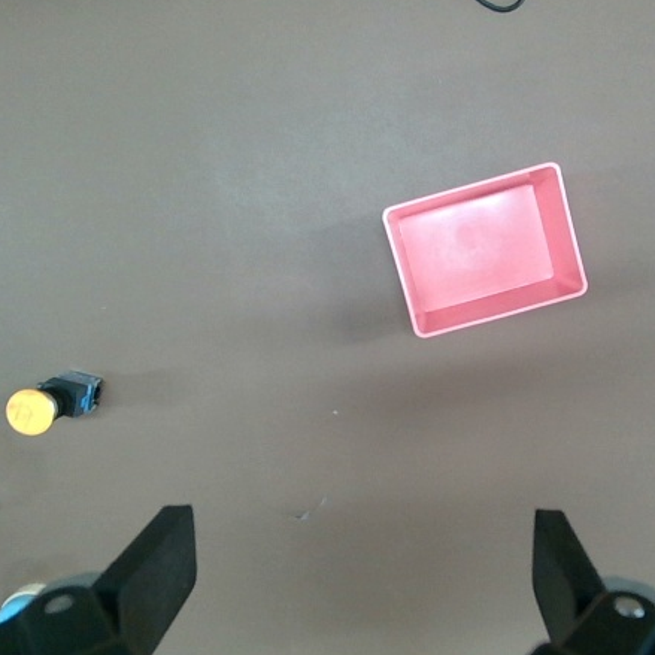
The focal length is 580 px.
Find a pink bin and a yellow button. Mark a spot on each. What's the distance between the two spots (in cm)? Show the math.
Pink bin: pixel (485, 251), depth: about 52.6 cm
Yellow button: pixel (32, 408), depth: about 47.1 cm
Gap across the image: about 40.3 cm
Depth gap = 52.6 - 47.1 = 5.5 cm
Distance = sqrt(gap across the image^2 + depth gap^2) = sqrt(40.3^2 + 5.5^2) = 40.7 cm
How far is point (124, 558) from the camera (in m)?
0.123
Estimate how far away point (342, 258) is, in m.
0.531
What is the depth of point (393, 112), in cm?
51.2
